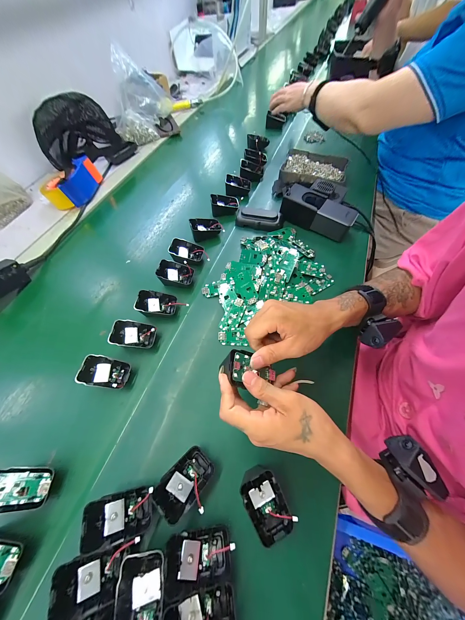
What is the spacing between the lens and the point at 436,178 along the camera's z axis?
0.557 meters

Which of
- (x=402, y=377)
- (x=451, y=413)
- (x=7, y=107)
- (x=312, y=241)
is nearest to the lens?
(x=451, y=413)

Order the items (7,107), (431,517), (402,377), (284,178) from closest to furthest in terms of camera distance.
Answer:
(431,517) → (402,377) → (284,178) → (7,107)

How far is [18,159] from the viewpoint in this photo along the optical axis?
1383 mm

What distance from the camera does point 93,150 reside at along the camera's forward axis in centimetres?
70.1

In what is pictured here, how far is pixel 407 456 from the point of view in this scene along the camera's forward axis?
21.5 cm

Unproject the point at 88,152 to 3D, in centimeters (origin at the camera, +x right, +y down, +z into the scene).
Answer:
(-47.8, -52.3, 69.1)

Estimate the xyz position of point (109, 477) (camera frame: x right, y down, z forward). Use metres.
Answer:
(-0.164, 0.223, 0.278)

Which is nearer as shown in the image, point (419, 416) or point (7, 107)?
point (419, 416)

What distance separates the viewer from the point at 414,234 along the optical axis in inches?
26.28

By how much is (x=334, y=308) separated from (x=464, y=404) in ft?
0.531

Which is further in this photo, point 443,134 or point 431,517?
point 443,134

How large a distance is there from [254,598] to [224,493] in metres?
0.086

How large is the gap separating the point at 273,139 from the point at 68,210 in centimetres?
69.7

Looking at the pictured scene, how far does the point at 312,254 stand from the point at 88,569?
21.65 inches

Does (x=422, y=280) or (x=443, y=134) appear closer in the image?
(x=422, y=280)

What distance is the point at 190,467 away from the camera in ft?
0.882

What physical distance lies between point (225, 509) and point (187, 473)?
61mm

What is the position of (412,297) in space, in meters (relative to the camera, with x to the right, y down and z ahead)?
(0.278, -0.019, 0.321)

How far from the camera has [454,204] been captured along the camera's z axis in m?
0.592

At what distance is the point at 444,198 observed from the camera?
0.585m

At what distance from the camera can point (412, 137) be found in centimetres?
51.5

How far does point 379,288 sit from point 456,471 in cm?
23.8
